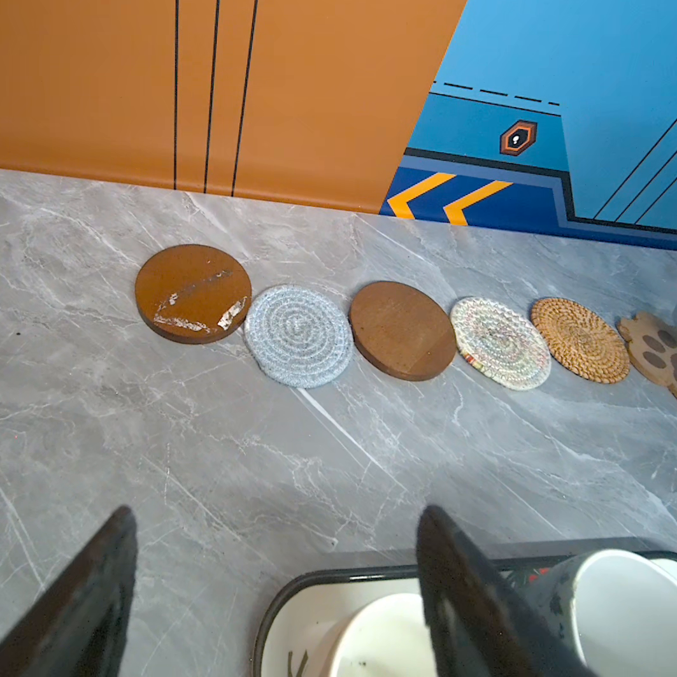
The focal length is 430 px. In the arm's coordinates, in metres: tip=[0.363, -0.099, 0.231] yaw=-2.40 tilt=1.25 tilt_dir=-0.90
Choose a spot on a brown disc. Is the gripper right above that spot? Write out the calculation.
Brown disc: pixel (194, 285)
Going straight down, the gripper lands at: (198, 661)
Offset right in the image ≈ -0.038 m
Offset up in the image ≈ 0.258 m
Image right, in the arm's axes = (cos(yaw), sin(yaw)) = (cos(-2.40), sin(-2.40)) = (-0.737, -0.675)
Image up, in the arm's axes = (-sin(yaw), cos(yaw)) = (0.675, -0.737)
Move = offset right * image right + offset up * image up = -0.038 * (-0.737, -0.675) + 0.258 * (0.675, -0.737) = (0.202, -0.164) m
New position = tip + move = (0.363, -0.099) + (0.202, -0.164) = (0.565, -0.263) m
Length of the move = sqrt(0.202^2 + (-0.164)^2) = 0.260 m
Lined up (within 0.02 m)? 0.260 >= 0.02, so no
